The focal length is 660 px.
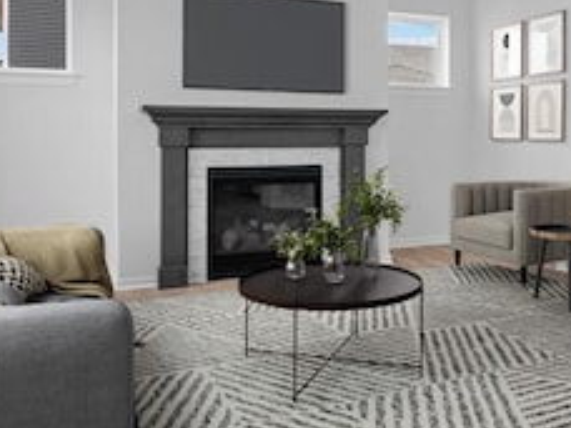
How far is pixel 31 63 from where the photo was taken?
17.7 feet

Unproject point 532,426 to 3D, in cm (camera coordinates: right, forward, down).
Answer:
(95, 256, 80)

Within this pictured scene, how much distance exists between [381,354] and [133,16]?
309 centimetres

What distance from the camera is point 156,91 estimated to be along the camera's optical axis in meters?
5.08

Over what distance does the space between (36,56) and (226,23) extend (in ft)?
5.02

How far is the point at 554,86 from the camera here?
5.40 m

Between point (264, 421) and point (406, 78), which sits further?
point (406, 78)

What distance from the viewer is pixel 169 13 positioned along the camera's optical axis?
16.4 feet

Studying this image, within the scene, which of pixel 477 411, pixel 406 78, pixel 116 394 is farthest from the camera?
pixel 406 78

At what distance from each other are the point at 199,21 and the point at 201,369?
9.26 feet

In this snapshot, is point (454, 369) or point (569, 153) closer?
point (454, 369)

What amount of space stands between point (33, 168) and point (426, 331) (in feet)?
11.1

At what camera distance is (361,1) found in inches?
217

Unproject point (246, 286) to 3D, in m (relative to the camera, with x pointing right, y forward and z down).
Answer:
(-0.16, 3.25, 0.32)

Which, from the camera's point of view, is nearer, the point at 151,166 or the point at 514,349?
the point at 514,349

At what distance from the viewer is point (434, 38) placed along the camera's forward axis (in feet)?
21.9

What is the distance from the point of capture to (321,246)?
3.23m

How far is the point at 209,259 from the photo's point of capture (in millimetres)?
5311

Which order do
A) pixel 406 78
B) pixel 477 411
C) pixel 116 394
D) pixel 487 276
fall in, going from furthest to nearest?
pixel 406 78, pixel 487 276, pixel 477 411, pixel 116 394

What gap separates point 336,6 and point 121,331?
4.05 m

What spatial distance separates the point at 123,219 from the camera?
201 inches

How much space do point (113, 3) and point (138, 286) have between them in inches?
87.4

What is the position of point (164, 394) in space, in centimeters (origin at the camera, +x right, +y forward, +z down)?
(-49, 306, 74)
